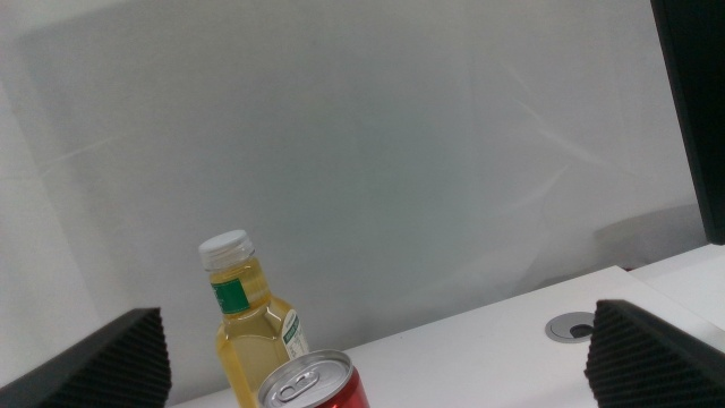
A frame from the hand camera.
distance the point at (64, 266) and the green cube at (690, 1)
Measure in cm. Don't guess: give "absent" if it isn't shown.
absent
